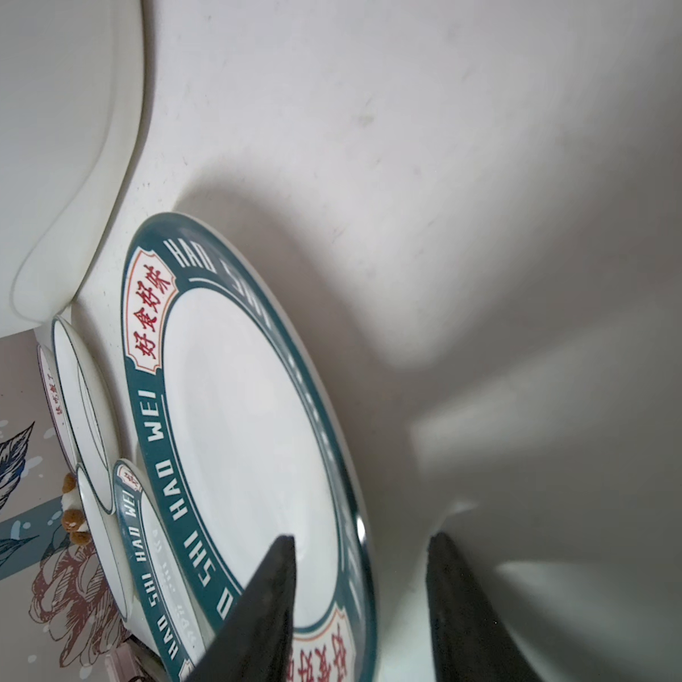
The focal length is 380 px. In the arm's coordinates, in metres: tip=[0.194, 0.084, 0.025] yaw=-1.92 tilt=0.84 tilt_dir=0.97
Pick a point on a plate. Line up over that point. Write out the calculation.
Plate: at (245, 456)
Going straight down, the gripper lands at: (357, 554)
Offset right in the image ≈ -0.071 m
Offset up in the image ≈ -0.010 m (as if seen from straight overhead; perspective puts the point's pixel above the landing spot)
Image right, in the arm's axes = (cos(yaw), sin(yaw)) = (cos(-1.92), sin(-1.92)) = (-0.342, -0.940)
Image up, in the arm's axes = (-sin(yaw), cos(yaw)) = (0.940, -0.342)
Move = offset right × image right + offset up × image up = -0.071 × (-0.342, -0.940) + (-0.010) × (0.940, -0.342) = (0.015, 0.070) m
Target = tip + move = (0.194, 0.084) + (0.015, 0.070) = (0.209, 0.154) m
Length of the move = √(0.015² + 0.070²) = 0.072 m
Lined up to begin with (within 0.02 m)? 0.072 ≥ 0.02, so no
